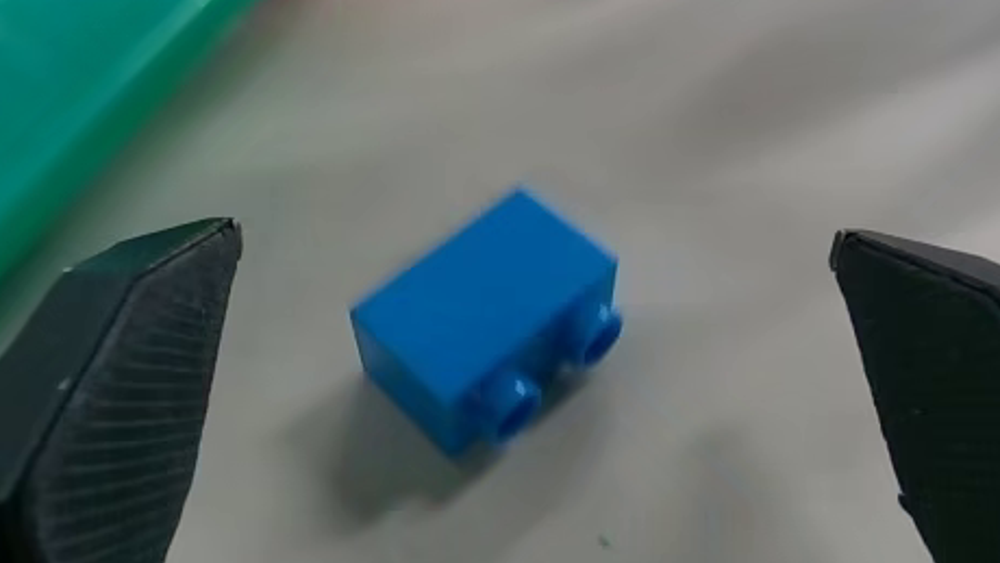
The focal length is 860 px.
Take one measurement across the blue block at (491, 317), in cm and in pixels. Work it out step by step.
Real size: about 2.5 cm
Opposite edges: (433, 253), (553, 384)
Apparent size = sqrt((553 - 433)^2 + (384 - 253)^2) = 178 px
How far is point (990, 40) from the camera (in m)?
0.166
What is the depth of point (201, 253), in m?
0.089
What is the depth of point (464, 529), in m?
0.109
